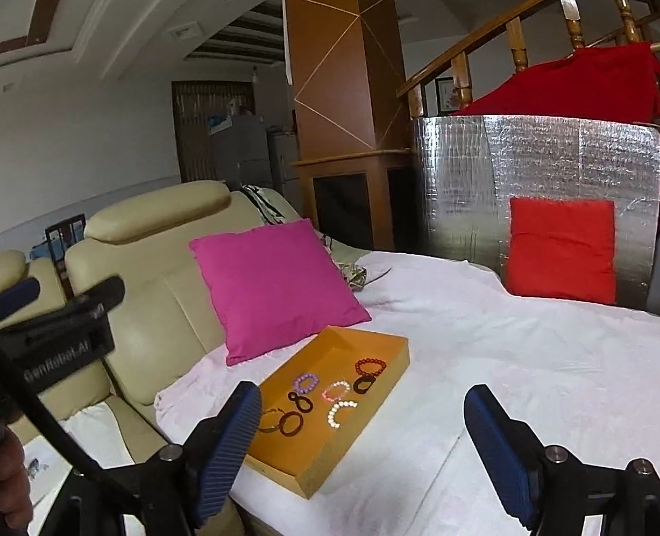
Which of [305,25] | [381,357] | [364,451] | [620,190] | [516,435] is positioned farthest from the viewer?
[305,25]

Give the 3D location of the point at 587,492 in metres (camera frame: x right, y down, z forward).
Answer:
(0.070, 0.060, 0.054)

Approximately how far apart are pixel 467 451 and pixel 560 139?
1079mm

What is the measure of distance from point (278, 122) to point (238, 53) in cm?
164.0

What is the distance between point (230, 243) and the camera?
87.1 cm

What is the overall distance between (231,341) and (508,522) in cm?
69.0

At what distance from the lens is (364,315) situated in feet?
2.931

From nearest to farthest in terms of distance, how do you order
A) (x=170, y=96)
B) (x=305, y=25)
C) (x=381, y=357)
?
(x=381, y=357), (x=305, y=25), (x=170, y=96)

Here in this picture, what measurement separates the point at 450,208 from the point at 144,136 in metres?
4.025

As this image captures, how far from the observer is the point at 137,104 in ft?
11.196

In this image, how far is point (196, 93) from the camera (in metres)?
4.078

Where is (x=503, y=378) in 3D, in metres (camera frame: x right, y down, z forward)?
(0.326, 0.205, 0.538)

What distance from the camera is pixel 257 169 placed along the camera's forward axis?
451.8 cm

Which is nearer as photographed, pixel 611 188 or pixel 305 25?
pixel 611 188

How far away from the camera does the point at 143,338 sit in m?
0.732

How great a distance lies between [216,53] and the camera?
354.0 cm

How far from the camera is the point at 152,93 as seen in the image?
3.536m

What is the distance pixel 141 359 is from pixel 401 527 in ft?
2.278

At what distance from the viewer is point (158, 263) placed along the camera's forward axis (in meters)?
0.874

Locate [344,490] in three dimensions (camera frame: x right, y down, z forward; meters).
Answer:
(0.015, 0.317, 0.397)

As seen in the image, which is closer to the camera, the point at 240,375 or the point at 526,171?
the point at 240,375

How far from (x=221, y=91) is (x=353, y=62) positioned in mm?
4232

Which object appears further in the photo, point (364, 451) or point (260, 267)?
point (260, 267)
